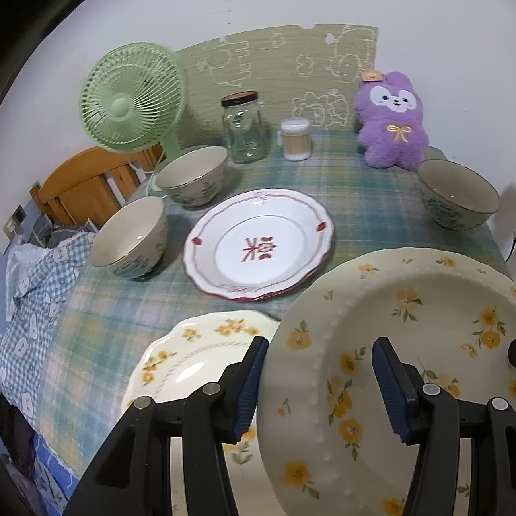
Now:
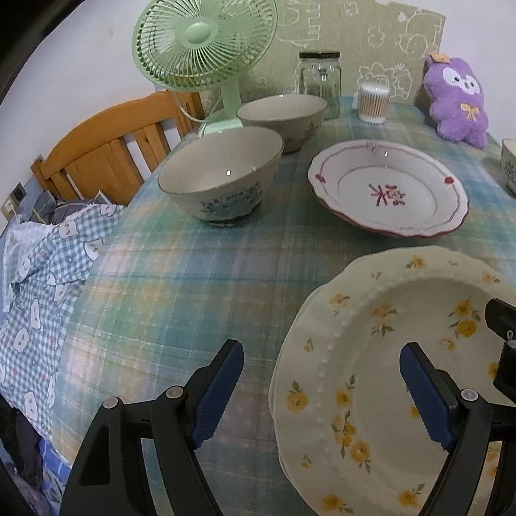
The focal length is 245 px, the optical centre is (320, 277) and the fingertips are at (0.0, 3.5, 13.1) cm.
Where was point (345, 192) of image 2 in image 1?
[222, 249]
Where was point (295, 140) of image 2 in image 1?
[197, 198]
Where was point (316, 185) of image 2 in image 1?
[187, 250]
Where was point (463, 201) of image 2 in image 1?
[321, 251]
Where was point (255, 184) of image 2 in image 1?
[138, 257]
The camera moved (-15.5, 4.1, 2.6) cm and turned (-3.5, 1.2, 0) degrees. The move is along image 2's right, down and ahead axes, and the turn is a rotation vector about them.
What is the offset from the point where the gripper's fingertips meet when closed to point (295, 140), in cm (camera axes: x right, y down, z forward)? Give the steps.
Same point in image 1: (197, 198)
Lens distortion: too large to triangulate
Depth ~ 27.7 cm
Right of the camera ~ -3.2 cm
Down from the camera ~ -17.5 cm
From the fingertips = (right, down, depth) - fingertips = (-3.2, -17.5, 27.7) - (0.0, 3.5, 13.1) = (-3.2, -21.0, 14.6) cm
Would the fingertips close on that exact spot? no
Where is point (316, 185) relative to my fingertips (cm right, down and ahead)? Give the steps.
Same point in image 1: (187, 250)
Lens distortion: too large to triangulate
Depth ~ 22.1 cm
Right of the camera ~ -0.4 cm
Down from the camera ~ -8.7 cm
From the fingertips = (right, down, depth) - fingertips = (-0.4, -8.7, 22.1) - (0.0, 3.5, 13.1) = (-0.4, -12.2, 9.0) cm
Would the fingertips close on that exact spot? no
